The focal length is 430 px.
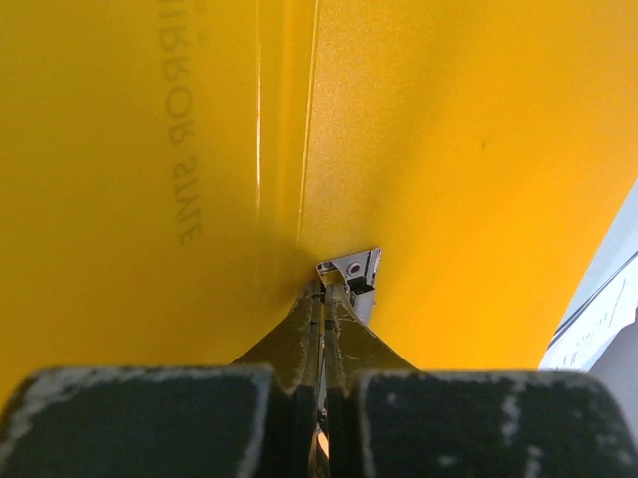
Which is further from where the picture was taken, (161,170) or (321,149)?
(321,149)

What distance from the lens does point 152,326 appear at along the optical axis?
0.114 meters

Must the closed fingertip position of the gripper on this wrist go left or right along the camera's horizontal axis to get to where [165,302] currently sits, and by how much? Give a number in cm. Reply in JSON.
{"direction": "left", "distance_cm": 4.2}

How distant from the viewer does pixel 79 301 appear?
0.098m

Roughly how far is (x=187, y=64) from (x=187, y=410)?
0.246 feet

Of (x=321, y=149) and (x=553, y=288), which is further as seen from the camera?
(x=553, y=288)

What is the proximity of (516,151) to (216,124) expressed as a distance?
13.2cm

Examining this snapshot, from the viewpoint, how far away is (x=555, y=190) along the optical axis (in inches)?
8.41

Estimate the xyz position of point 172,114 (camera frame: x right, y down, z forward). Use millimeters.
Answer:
(-31, -26, 91)

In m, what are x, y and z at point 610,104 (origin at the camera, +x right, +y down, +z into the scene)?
(0.140, -0.065, 0.202)

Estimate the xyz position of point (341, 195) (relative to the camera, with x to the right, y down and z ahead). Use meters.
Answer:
(0.007, -0.013, 0.132)

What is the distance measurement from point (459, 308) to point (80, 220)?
0.182m

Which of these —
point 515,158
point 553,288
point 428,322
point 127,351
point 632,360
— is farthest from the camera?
point 632,360

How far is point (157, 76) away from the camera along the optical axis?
0.278 feet

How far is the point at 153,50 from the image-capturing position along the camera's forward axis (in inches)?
3.22

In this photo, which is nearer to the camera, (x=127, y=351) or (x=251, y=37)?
(x=251, y=37)

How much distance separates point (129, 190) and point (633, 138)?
0.267 metres

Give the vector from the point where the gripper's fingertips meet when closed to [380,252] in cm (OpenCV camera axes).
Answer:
(2.1, -1.4, 0.8)

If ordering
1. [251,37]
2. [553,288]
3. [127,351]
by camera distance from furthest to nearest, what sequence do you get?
1. [553,288]
2. [127,351]
3. [251,37]

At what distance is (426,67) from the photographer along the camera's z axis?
4.89 inches

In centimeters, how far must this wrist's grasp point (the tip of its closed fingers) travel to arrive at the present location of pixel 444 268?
6.9

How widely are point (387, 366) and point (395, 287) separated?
98 mm

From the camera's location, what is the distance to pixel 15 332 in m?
0.093

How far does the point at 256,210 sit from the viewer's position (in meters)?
0.117

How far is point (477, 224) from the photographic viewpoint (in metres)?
0.189

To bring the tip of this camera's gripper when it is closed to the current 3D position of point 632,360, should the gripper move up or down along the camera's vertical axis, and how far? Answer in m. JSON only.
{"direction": "down", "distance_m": 0.160}
